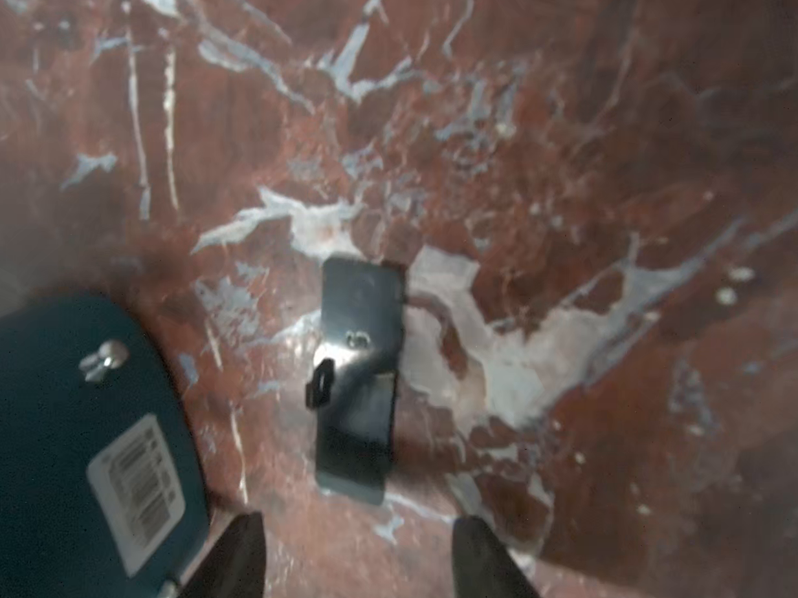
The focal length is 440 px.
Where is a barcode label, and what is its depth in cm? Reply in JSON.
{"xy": [133, 479], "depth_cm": 10.4}
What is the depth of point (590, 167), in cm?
7.1
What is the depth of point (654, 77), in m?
0.065
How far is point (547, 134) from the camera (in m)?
0.072
